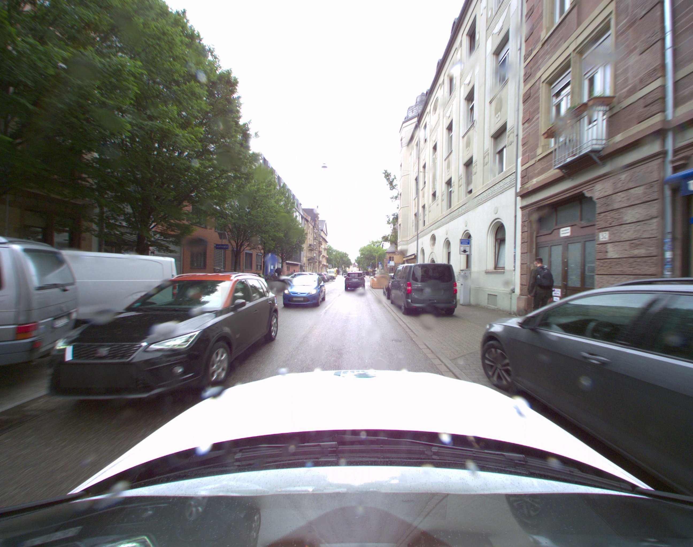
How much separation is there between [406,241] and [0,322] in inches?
1116

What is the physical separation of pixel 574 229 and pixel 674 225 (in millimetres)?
2243

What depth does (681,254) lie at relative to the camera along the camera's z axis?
4574mm

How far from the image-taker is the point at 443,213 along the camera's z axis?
56.2 feet

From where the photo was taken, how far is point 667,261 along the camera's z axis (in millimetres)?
4742

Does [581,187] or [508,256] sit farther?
[508,256]

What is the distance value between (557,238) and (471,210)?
5979mm

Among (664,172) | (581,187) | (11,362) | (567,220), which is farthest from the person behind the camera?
(567,220)

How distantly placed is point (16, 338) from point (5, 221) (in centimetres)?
1220

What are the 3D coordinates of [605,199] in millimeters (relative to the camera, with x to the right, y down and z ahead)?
(5722, -1610, 5843)

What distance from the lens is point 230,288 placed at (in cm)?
427

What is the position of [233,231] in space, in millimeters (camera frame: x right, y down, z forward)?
(-10741, -3594, 23643)

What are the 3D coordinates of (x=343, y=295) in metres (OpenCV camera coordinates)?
(-0.55, 1.59, 18.19)

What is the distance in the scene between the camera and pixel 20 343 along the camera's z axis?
3.24m

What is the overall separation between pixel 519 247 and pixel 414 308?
416 cm

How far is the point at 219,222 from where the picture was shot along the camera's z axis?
23.2 metres

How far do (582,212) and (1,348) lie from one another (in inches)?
440

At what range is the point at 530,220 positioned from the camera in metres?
8.44

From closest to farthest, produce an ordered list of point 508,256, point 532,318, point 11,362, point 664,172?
point 532,318 → point 11,362 → point 664,172 → point 508,256

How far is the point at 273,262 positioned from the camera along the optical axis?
5025cm

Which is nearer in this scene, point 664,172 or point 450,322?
point 664,172

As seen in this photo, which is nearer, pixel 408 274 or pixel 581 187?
pixel 581 187

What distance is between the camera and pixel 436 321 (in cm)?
791
